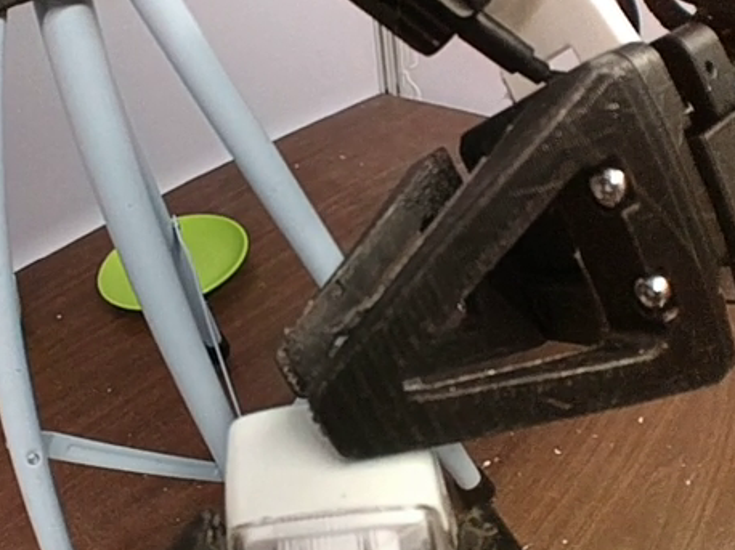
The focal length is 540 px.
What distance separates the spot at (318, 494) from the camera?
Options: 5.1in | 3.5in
3.5in

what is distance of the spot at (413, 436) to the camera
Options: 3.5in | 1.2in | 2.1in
3.5in

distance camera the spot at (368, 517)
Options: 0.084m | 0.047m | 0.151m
0.084m

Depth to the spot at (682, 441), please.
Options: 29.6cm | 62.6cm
29.6cm

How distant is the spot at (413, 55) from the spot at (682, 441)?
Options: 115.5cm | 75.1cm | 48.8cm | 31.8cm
75.1cm

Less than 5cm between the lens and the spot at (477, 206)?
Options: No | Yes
No

